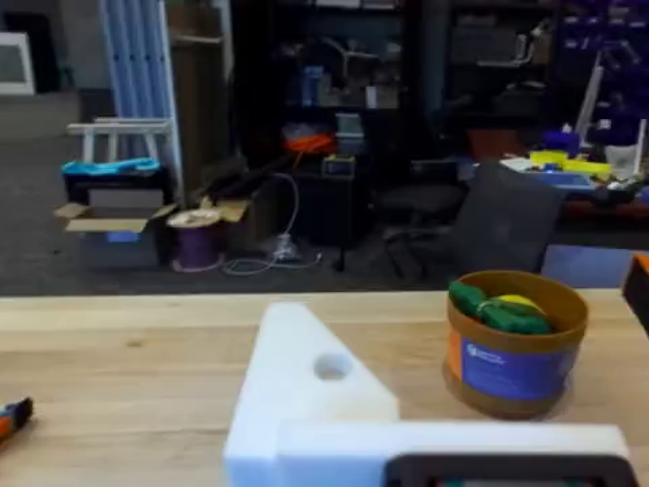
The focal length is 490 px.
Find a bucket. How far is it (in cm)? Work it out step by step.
Position in the image: (506, 369)
Endpoints: (450, 323), (573, 364)
Span in pixels = sqrt((573 - 450)^2 + (364 - 323)^2) = 130 px
Actual span: about 11.8 cm
Depth = focal length * actual span / span in pixels = 490 * 11.8 / 130 = 44.5 cm
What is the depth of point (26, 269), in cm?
286.8
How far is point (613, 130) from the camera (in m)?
3.775
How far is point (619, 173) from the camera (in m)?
1.858
